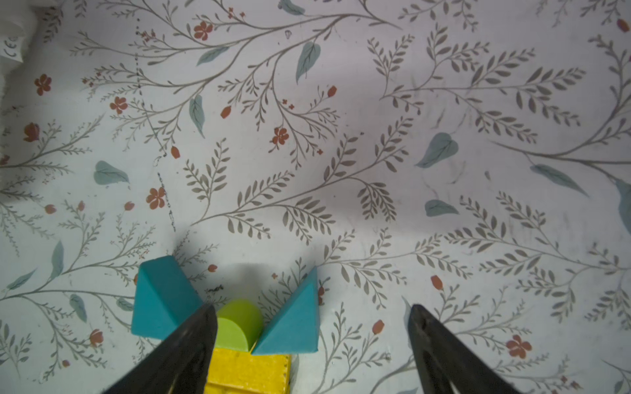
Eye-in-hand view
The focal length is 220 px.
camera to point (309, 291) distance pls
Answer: 5.3 in
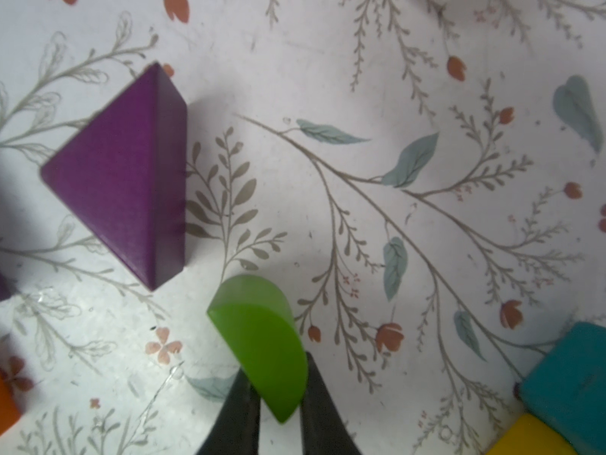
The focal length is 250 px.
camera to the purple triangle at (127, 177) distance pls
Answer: 2.4 in
